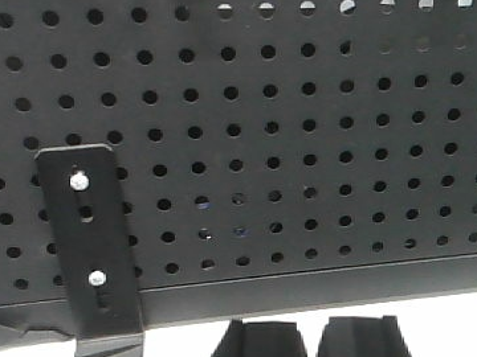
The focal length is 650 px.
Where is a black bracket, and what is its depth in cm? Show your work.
Location: (92, 239)
Opposite edges: (56, 249), (129, 234)
Apparent size = √((129 − 56)² + (249 − 234)²) = 75 px
True size ≈ 3.1 cm
Depth = focal length × true size / apparent size = 650 × 3.1 / 75 = 26.9 cm
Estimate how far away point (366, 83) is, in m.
0.27
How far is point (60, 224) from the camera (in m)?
0.27
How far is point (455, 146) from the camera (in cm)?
29.5
